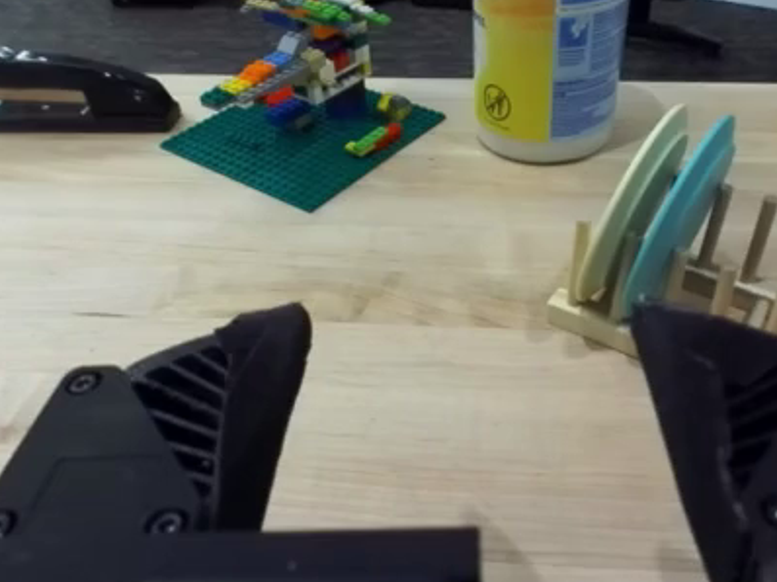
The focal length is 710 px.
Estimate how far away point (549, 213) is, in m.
0.484
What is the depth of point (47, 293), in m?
0.429
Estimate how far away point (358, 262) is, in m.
0.448
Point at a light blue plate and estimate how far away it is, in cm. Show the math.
Position in the image: (686, 206)
Edges: (626, 311), (733, 125)
Size in the image = √((733 − 626)² + (311 − 125)²) = 215 px
Actual size ≈ 10.3 cm
Depth = focal length × actual size / size in the image = 710 × 10.3 / 215 = 34.0 cm
